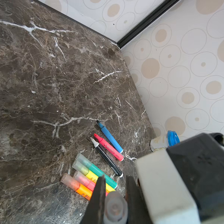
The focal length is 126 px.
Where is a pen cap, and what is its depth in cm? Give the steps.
Position in the image: (115, 208)
Edge pixels: (104, 207), (127, 207)
Size in pixels = 127 - 104 = 23 px
Physical size ~ 1.2 cm
Distance from the camera = focal length * physical size / size in pixels = 126 * 1.2 / 23 = 6.6 cm
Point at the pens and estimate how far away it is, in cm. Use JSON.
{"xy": [98, 171], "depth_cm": 28.5}
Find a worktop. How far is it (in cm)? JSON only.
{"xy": [15, 96], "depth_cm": 21.9}
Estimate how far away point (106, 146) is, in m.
0.342
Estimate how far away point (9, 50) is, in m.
0.238
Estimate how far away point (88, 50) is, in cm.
45.4
